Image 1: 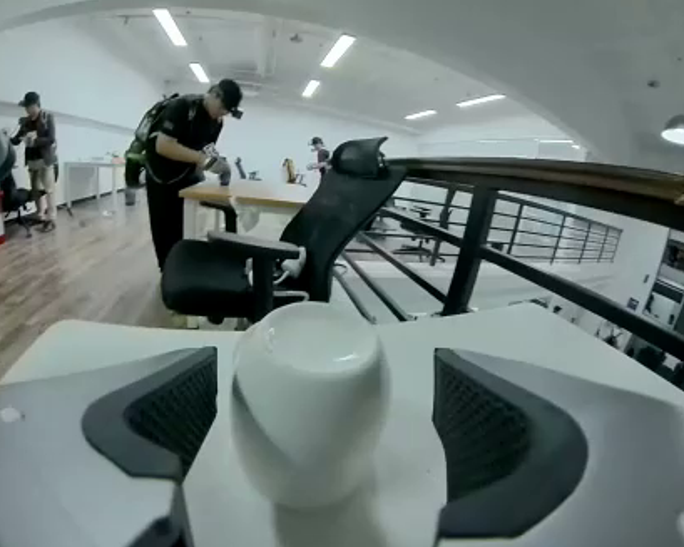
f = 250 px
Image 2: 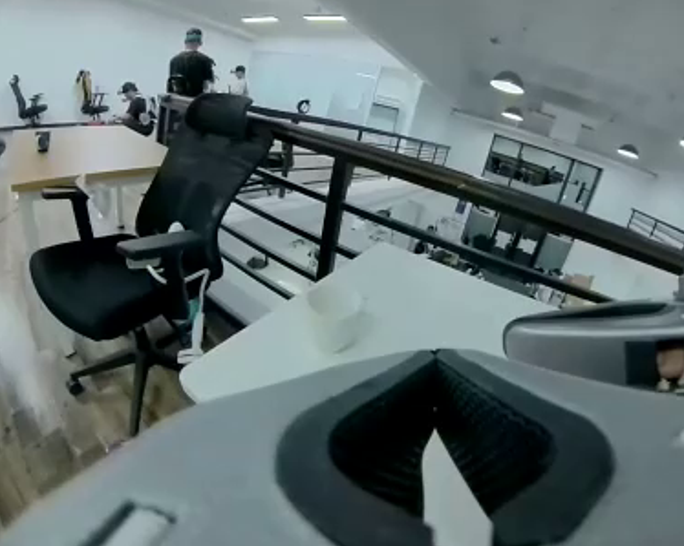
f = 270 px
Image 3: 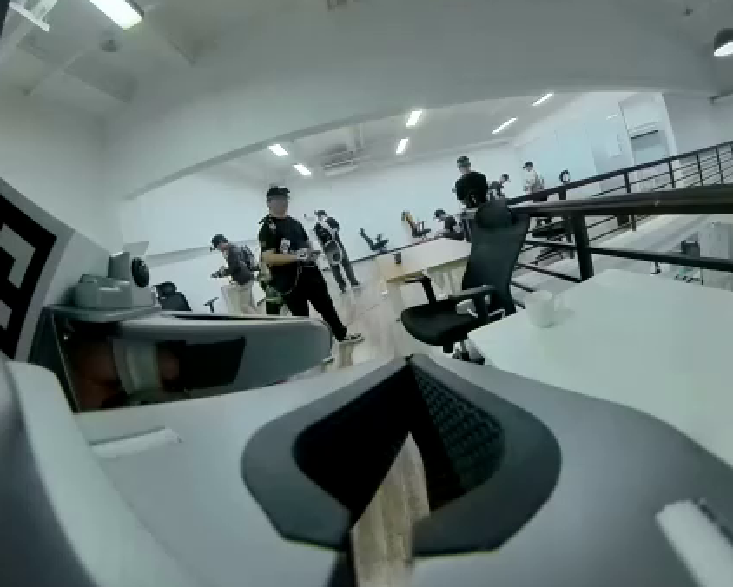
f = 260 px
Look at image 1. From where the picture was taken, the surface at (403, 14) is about 4.6 feet away.
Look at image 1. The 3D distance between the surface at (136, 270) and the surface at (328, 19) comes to 8.4 feet.
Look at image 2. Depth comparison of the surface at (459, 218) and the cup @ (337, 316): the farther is the surface at (459, 218).
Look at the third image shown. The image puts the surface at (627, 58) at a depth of 4.8 feet.
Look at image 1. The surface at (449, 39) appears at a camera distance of 5.2 feet.
